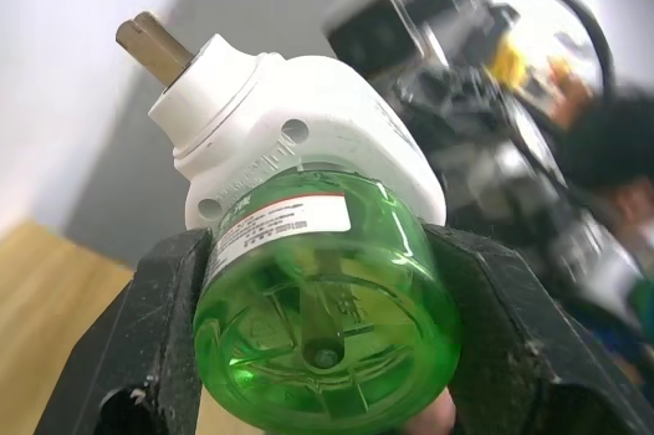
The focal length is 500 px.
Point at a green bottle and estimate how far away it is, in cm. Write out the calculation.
Position in the image: (328, 322)
Edges: (198, 304), (453, 304)
Span in pixels = 453 - 198 = 255 px
True span ≈ 3.8 cm
Depth = focal length · true span / span in pixels = 500 · 3.8 / 255 = 7.5 cm
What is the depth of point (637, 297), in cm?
27.3
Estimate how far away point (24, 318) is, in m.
0.411
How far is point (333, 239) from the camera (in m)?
0.071
